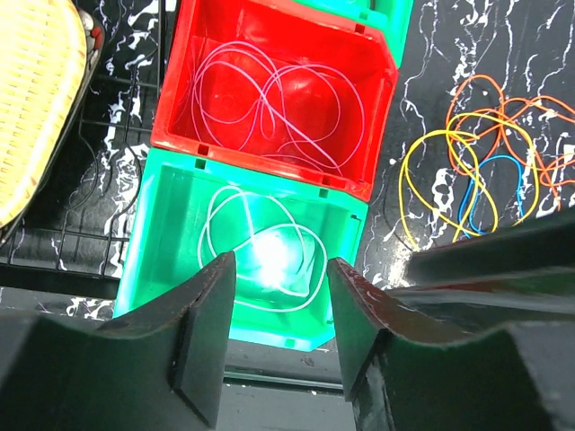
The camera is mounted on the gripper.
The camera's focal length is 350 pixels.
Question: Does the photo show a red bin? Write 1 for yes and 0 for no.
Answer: 1

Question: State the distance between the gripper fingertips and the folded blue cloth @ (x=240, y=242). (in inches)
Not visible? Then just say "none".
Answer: none

